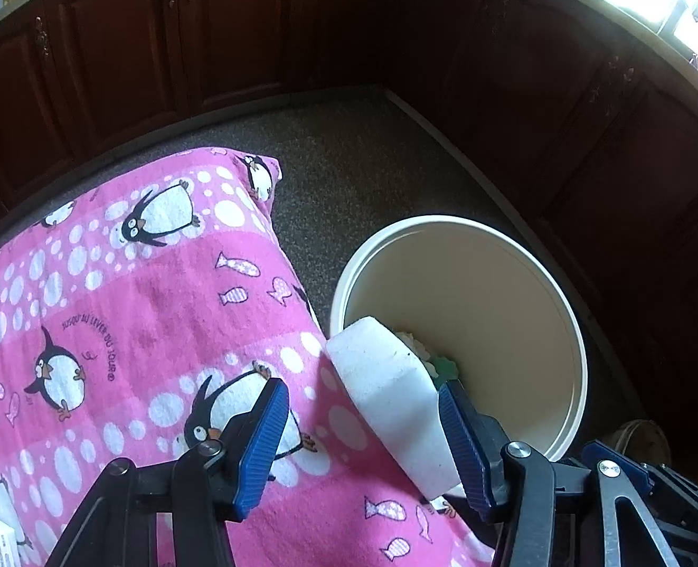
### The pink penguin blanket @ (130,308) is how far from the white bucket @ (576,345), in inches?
15.3 in

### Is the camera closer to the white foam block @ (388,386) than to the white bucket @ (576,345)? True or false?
True

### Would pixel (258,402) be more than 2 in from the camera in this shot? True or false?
True

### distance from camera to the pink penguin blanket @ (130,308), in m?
0.146 m

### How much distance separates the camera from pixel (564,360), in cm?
29.4 cm

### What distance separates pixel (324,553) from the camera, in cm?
9.9 cm

